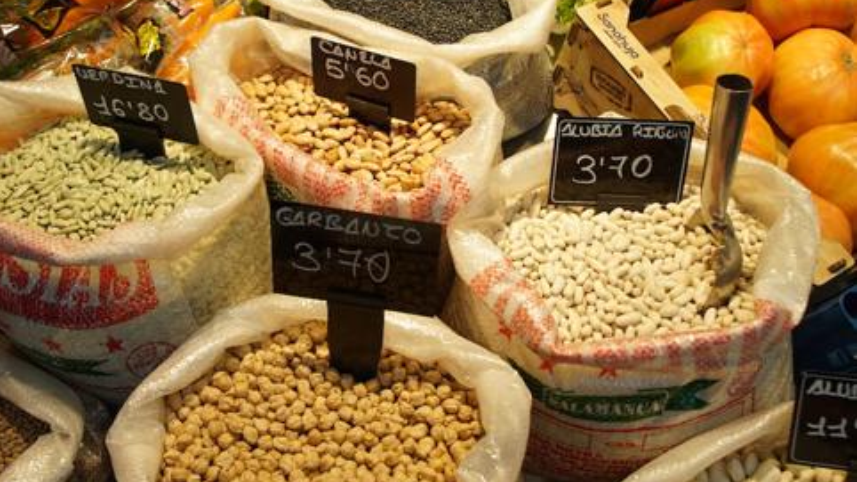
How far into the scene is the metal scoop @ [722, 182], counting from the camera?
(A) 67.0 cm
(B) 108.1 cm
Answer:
B
